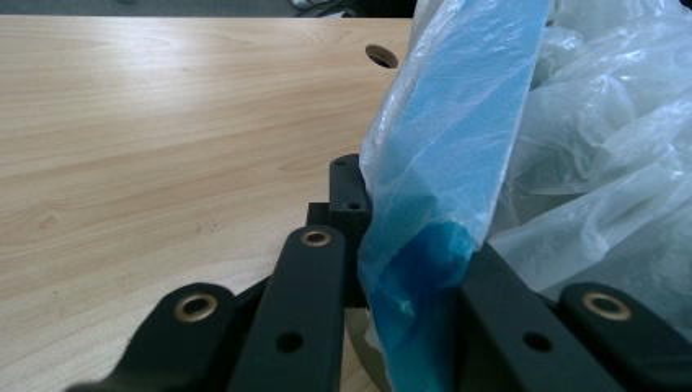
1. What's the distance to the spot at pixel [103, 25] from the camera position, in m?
around 0.319 m
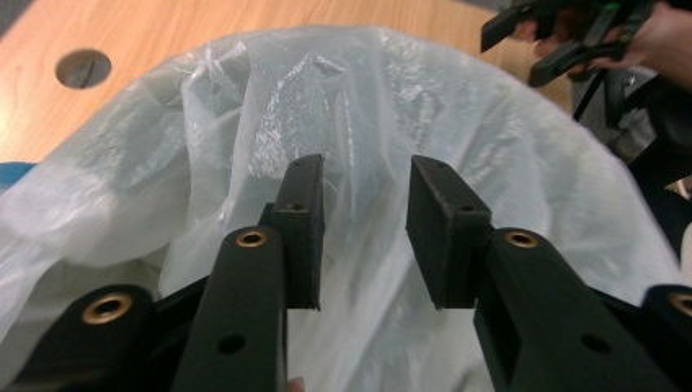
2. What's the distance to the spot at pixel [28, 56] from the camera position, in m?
around 0.345 m
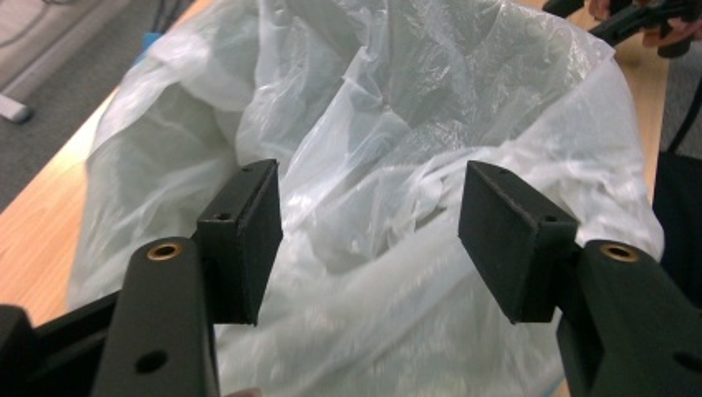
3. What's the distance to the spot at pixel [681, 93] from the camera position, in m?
around 1.096 m
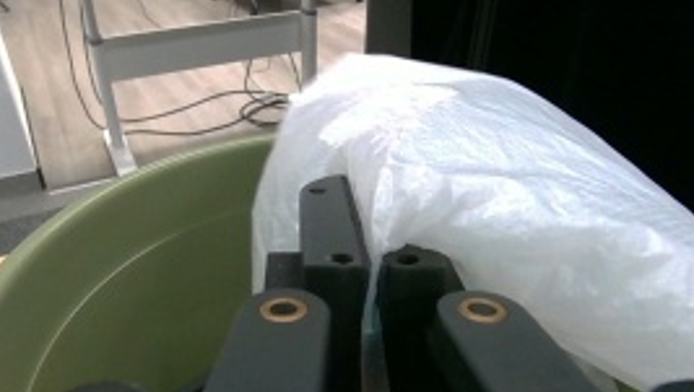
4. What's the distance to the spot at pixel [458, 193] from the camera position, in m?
around 0.100 m
